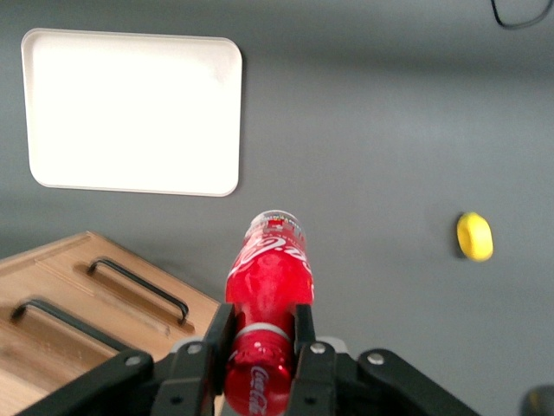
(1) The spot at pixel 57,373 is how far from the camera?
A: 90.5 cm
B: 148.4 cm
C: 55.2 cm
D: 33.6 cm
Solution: D
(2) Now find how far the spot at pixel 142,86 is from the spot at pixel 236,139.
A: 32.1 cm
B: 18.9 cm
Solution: B
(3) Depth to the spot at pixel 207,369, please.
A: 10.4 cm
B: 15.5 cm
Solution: A
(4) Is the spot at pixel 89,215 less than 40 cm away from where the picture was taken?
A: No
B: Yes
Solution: A
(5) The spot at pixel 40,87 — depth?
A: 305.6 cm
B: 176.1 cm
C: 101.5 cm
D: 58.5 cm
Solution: D
